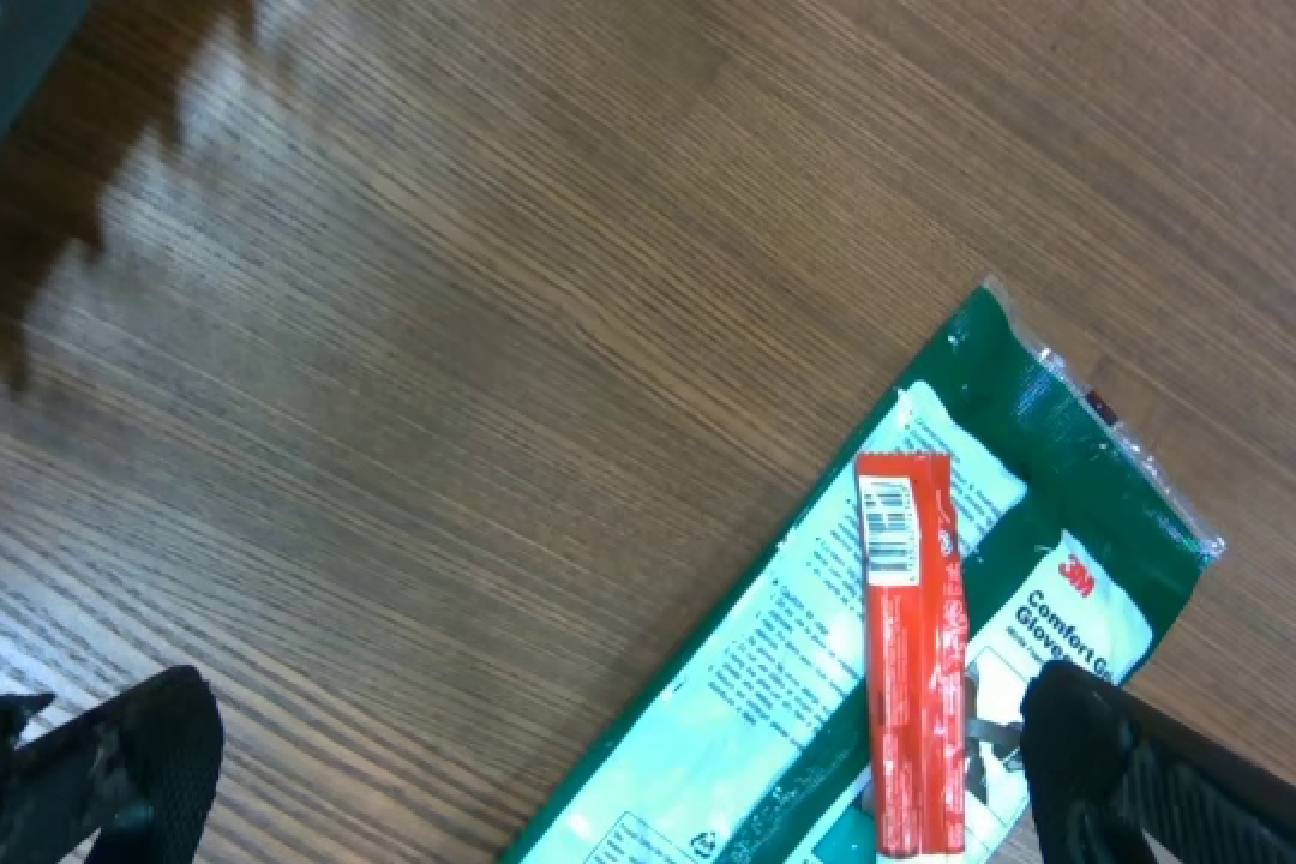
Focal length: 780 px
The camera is two hundred thirty millimetres above the work surface.
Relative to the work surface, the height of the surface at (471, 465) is zero millimetres.
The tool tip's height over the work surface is one hundred thirty-eight millimetres.
